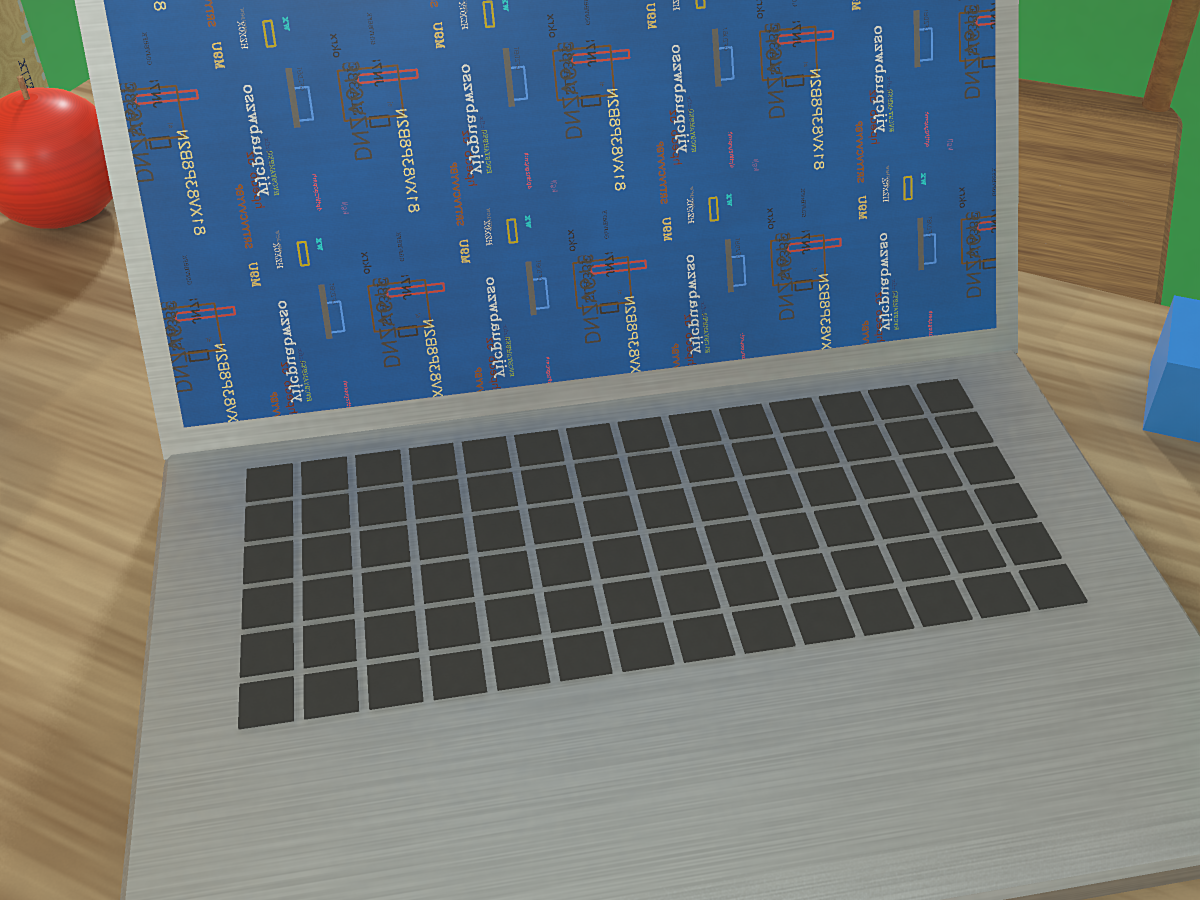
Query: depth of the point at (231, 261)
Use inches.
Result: approximately 17.9 in
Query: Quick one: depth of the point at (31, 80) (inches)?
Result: approximately 30.5 in
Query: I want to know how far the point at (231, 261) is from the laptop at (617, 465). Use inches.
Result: approximately 6.0 in
